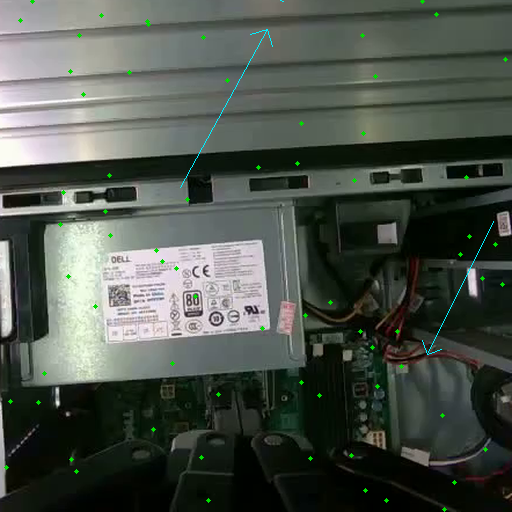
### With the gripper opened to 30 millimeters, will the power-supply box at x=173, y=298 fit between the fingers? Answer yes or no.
No

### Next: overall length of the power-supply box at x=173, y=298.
118 millimeters

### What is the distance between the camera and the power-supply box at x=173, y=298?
215 millimeters

